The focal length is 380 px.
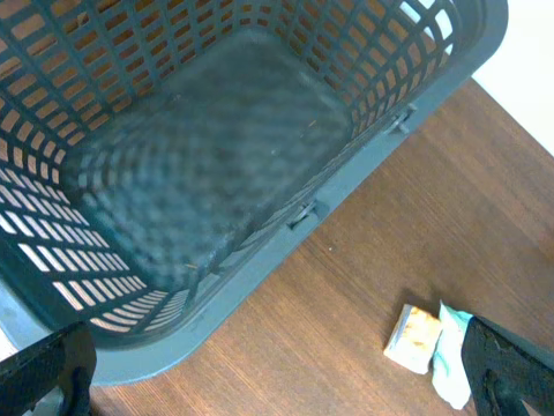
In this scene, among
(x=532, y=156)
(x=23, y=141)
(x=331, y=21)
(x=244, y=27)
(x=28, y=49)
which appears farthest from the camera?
(x=532, y=156)

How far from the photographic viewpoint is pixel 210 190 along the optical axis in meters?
0.50

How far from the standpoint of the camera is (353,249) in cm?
53.4

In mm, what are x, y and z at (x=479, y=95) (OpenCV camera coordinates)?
(342, -190, 624)

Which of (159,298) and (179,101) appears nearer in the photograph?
(159,298)

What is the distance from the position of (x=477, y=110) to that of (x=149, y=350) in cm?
62.3

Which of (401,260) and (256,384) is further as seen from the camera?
(401,260)

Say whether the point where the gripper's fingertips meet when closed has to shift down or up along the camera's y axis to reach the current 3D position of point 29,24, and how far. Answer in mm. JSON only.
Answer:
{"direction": "up", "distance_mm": 190}

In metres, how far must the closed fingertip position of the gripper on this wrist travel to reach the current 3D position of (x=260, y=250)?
0.14

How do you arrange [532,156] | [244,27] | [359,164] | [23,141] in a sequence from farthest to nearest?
[532,156] → [244,27] → [23,141] → [359,164]

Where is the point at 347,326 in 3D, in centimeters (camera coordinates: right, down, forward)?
(9.7, 16.1, 50.9)

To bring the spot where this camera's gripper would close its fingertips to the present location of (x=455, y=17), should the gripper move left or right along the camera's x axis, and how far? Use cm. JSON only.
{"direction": "right", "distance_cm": 15.3}

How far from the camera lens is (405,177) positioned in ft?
1.87

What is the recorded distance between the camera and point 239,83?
21.26 inches

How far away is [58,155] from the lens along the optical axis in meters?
0.46

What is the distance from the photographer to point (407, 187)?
0.57 metres

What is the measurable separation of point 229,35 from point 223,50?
0.90 inches

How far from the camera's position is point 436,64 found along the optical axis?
0.35m

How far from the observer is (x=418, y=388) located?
0.50 meters

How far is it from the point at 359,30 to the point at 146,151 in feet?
1.00

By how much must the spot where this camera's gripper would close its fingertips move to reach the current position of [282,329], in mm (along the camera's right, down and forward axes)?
(7, 127, 401)

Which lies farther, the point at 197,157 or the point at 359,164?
the point at 197,157

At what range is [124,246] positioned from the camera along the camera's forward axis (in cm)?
47.1

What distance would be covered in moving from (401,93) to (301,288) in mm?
277

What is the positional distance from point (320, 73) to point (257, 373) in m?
0.42

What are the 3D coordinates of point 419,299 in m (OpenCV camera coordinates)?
(0.204, 0.131, 0.531)

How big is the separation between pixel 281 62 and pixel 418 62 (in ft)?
0.73
